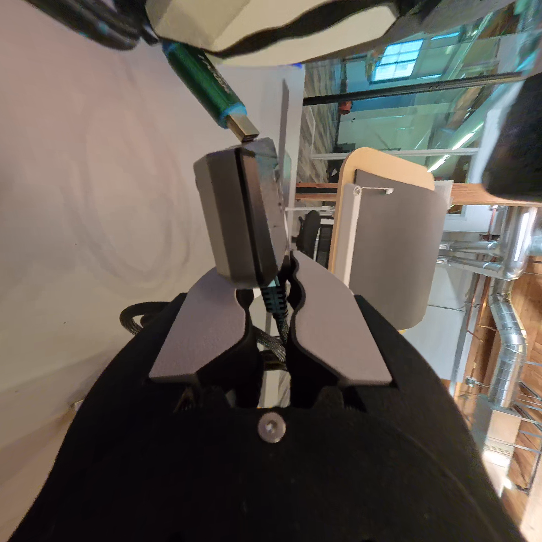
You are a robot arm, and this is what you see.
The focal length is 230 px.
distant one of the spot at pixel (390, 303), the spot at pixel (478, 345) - The spot at pixel (478, 345)
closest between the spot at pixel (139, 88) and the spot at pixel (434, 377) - The spot at pixel (434, 377)
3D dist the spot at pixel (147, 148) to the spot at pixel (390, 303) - 0.462 m
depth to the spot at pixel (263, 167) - 0.068 m
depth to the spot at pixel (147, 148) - 0.200 m
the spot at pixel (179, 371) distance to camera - 0.064 m
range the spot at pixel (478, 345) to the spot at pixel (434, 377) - 5.040 m
